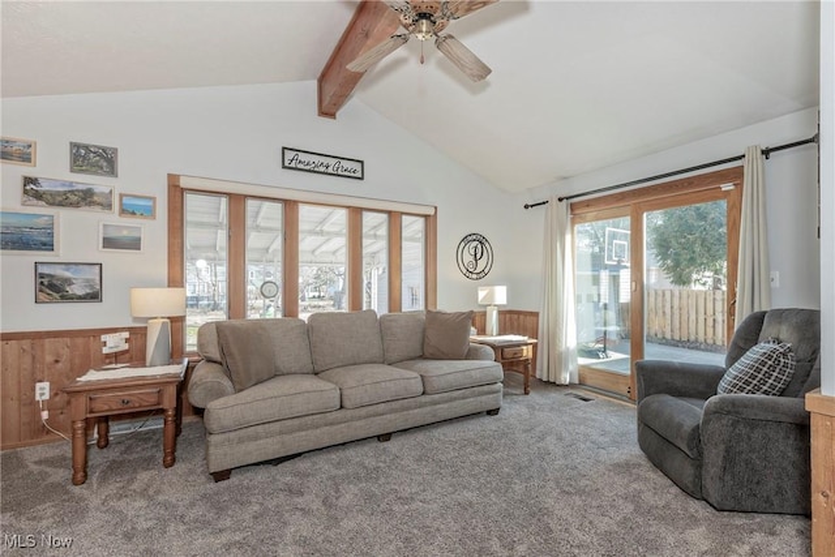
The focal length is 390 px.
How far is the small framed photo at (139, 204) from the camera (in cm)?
321.3
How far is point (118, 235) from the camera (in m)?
3.145
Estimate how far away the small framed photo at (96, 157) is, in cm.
305.7
